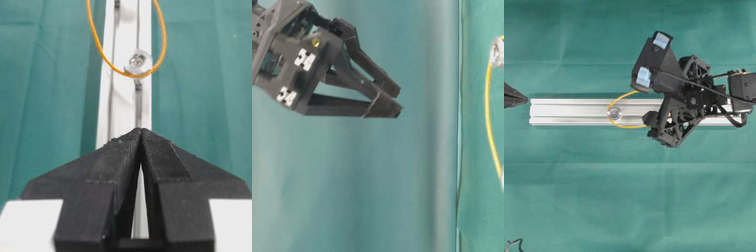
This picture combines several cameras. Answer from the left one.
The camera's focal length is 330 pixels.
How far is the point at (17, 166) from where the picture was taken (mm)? 378 mm.
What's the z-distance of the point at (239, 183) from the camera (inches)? 2.4 in.
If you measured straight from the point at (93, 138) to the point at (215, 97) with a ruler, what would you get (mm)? 156 mm.
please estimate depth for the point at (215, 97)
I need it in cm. 40.5 cm.
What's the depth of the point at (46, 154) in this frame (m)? 0.383 m.
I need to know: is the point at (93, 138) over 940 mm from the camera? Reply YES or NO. NO.
